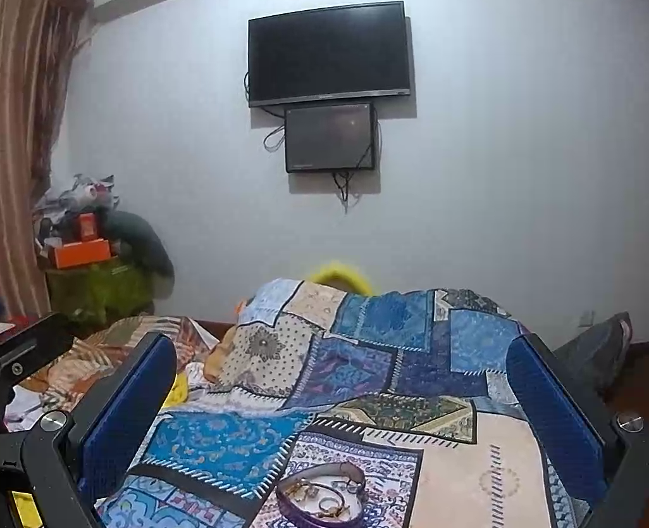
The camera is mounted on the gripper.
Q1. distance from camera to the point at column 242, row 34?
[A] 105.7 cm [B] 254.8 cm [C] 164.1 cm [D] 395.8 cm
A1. [C]

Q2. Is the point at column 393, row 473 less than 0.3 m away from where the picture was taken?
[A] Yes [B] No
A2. [B]

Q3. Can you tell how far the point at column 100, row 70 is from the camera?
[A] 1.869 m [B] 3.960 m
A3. [A]

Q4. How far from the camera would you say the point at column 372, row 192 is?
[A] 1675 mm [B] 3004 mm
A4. [A]

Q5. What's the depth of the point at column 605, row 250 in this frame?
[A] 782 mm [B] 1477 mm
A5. [B]

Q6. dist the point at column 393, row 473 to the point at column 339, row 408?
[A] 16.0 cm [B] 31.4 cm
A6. [A]

